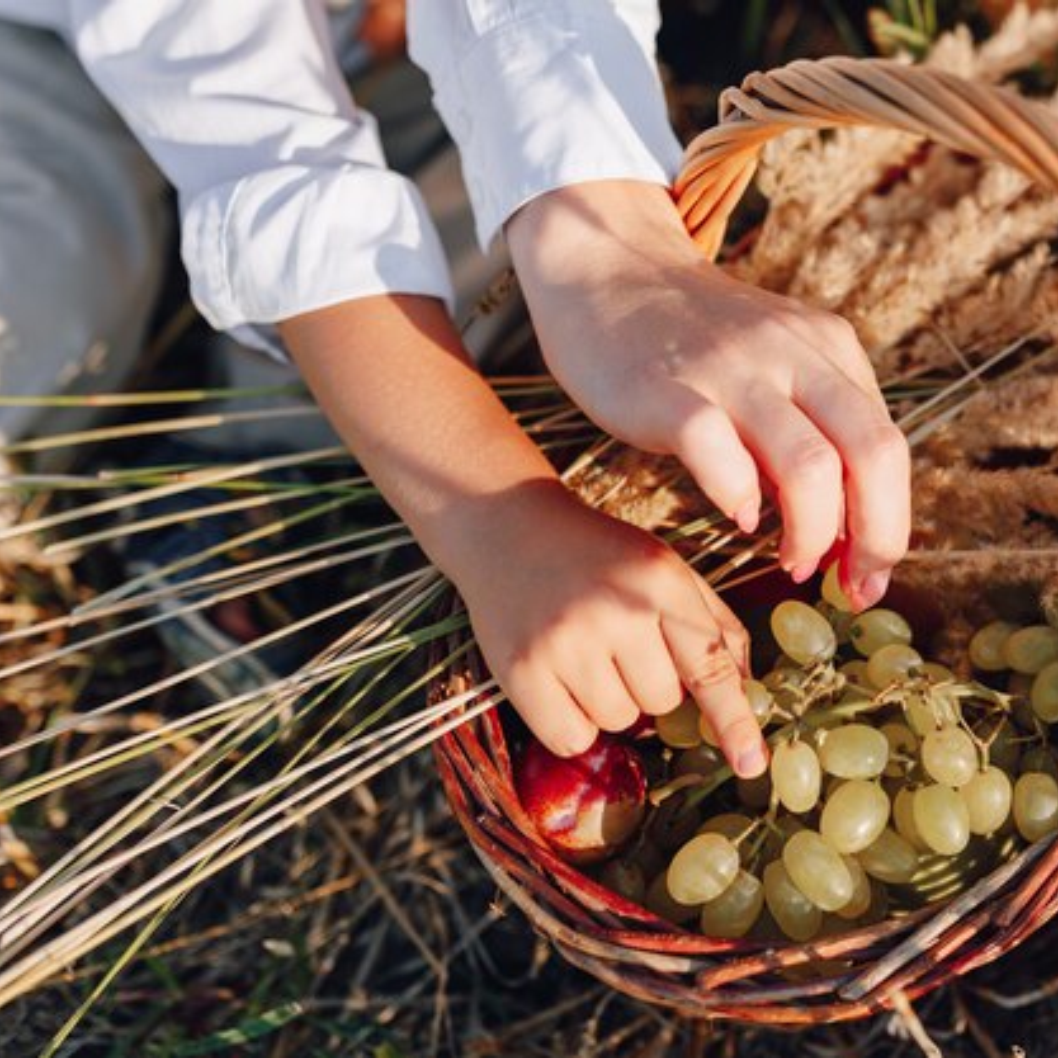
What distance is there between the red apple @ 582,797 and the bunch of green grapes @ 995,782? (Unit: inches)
6.2 in
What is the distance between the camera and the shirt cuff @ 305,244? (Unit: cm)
83.9 cm
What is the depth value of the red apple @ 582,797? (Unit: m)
0.794 m
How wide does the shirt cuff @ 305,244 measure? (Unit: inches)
4.0 in
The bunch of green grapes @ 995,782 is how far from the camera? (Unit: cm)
77.1 cm
